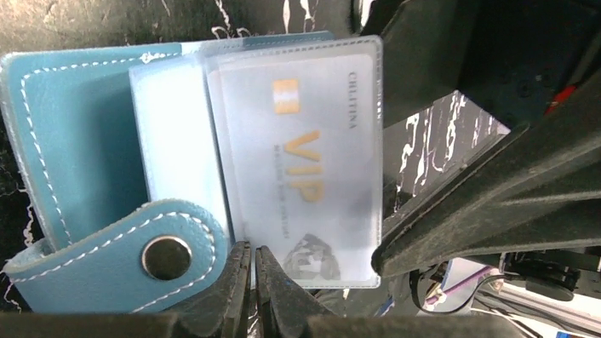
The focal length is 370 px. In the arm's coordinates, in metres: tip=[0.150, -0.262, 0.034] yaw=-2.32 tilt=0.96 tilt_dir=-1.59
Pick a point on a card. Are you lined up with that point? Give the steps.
Card: pixel (294, 95)
Going straight down, the gripper lands at: (214, 236)
Error right in the picture ≈ 0.003 m
Error up in the picture ≈ 0.060 m
Picture right, in the arm's axes = (cos(yaw), sin(yaw)) = (cos(-2.32), sin(-2.32)) = (-0.681, -0.732)
Picture up, in the arm's axes = (-sin(yaw), cos(yaw)) = (0.732, -0.681)
Move = error right × picture right + error up × picture up = 0.003 × (-0.681, -0.732) + 0.060 × (0.732, -0.681) = (0.042, -0.043) m
Target = tip + move = (0.150, -0.262) + (0.042, -0.043) = (0.192, -0.305) m
Length of the move = √(0.042² + (-0.043)²) = 0.060 m
Lined up (within 0.02 m)? 0.060 ≥ 0.02, so no
